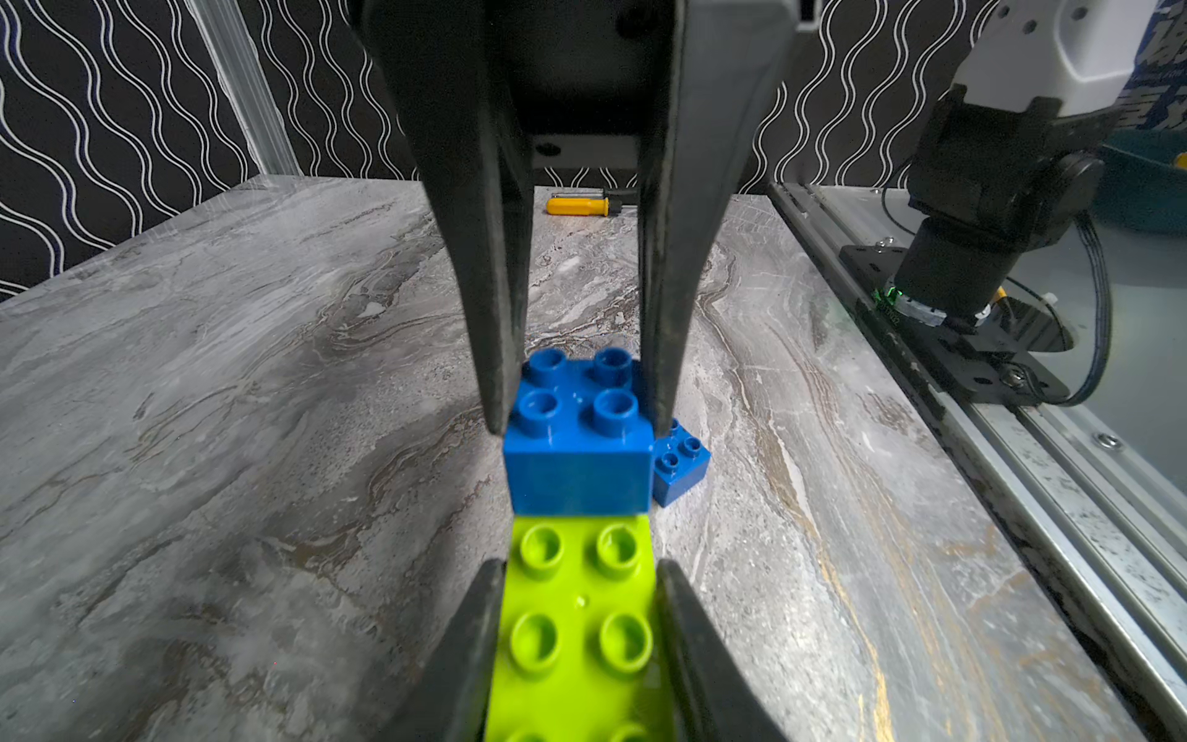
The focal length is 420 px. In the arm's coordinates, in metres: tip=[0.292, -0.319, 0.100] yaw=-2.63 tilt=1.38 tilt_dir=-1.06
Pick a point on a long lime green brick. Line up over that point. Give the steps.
Long lime green brick: at (578, 617)
Going straight down, the gripper lands at: (585, 585)
Offset right in the picture ≈ -0.002 m
Offset up in the picture ≈ -0.013 m
Picture right, in the arm's axes = (cos(yaw), sin(yaw)) = (cos(-2.63), sin(-2.63)) = (-0.872, -0.490)
Picture up, in the arm's axes = (-sin(yaw), cos(yaw)) = (0.490, -0.872)
Move = offset right × picture right + offset up × picture up = -0.002 × (-0.872, -0.490) + (-0.013) × (0.490, -0.872) = (-0.005, 0.012) m
New position = tip + move = (0.292, -0.319) + (-0.005, 0.012) = (0.287, -0.307) m
Length of the move = √((-0.005)² + 0.012²) = 0.013 m
Lined up already (within 0.02 m)? 0.013 < 0.02, so yes
